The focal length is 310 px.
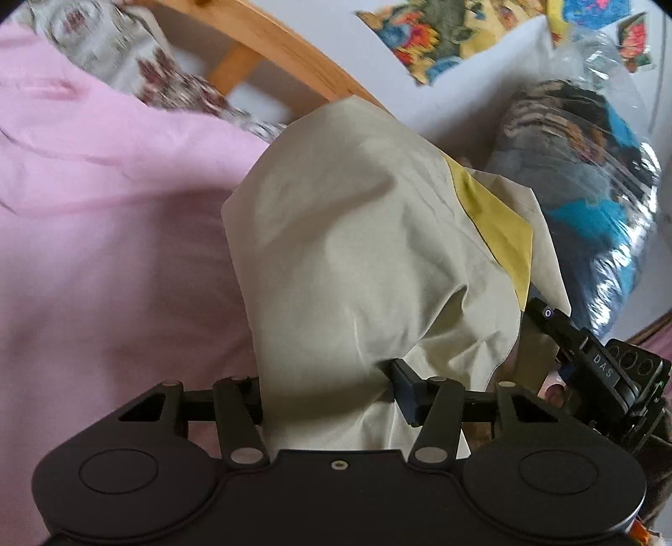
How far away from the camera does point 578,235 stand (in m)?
0.43

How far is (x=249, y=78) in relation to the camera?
387 millimetres

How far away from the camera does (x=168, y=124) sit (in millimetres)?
296

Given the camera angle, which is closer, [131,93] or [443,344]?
[443,344]

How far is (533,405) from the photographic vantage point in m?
0.08

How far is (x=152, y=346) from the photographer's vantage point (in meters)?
0.21

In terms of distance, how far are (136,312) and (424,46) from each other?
2.050ft

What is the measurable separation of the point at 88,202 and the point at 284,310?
0.22 m

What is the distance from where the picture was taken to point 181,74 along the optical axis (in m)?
0.31

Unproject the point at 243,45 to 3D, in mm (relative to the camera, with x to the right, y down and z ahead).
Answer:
(-133, -337, 321)

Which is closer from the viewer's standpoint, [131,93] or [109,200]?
[109,200]

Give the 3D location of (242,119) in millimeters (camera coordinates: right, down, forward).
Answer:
(-146, -255, 404)

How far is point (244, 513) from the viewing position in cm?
4.3

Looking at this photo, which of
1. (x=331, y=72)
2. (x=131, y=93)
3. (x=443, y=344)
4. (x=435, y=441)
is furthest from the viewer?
(x=331, y=72)

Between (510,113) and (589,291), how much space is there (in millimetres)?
439

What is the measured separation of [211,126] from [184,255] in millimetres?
202

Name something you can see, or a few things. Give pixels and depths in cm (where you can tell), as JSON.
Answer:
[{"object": "pink blanket", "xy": [105, 252], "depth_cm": 19.8}, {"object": "yellow panel", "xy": [500, 227]}]

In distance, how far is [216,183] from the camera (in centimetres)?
31.5
